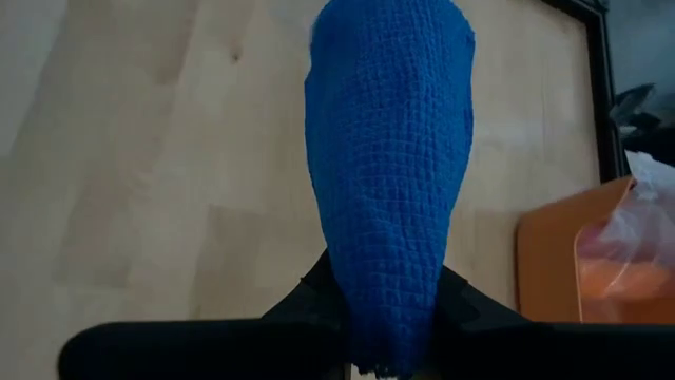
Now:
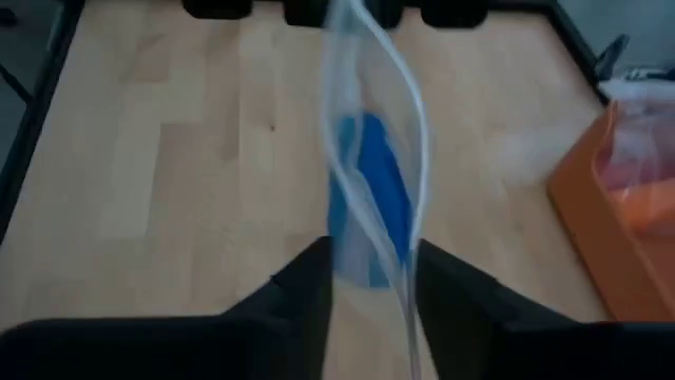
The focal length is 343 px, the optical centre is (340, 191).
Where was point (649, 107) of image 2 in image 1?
[660, 196]
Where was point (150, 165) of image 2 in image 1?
[39, 53]
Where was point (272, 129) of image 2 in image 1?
[235, 58]
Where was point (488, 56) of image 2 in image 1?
[514, 54]
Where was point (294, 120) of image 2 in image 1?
[267, 56]
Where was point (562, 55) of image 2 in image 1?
[584, 81]
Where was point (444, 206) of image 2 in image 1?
hidden
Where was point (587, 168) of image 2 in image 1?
[571, 234]
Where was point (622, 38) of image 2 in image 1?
[649, 88]
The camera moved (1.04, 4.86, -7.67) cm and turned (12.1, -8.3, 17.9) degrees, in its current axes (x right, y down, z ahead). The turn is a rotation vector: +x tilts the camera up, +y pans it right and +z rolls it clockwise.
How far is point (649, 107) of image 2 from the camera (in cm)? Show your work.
In image 1: (660, 196)
Lens distortion: small
Corrected for the turn = (660, 196) rotated by (-12.1, 8.3, -17.9) degrees = (760, 151)
Shift in x = 760 - 649 = 111 px
Pixels from centre = 760 - 340 = 420 px
Depth = (focal length * move right - pixels from centre * move ahead) / shift = (343 * 1.04 - 420 * (-7.67)) / 111 = (356.72 - (-3221.4)) / 111 = 3578.12 / 111 = 32.2 cm
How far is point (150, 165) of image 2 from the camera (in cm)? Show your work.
In image 1: (39, 53)
Lens distortion: small
Corrected for the turn = (39, 53) rotated by (-12.1, 8.3, -17.9) degrees = (112, 217)
Shift in y = 217 - 165 = 52 px
Pixels from centre = 217 - 191 = 26 px
Depth = (focal length * move down - pixels from centre * move ahead) / shift = (343 * 4.86 - 26 * (-7.67)) / 52 = (1666.98 - (-199.42)) / 52 = 1866.4 / 52 = 35.9 cm
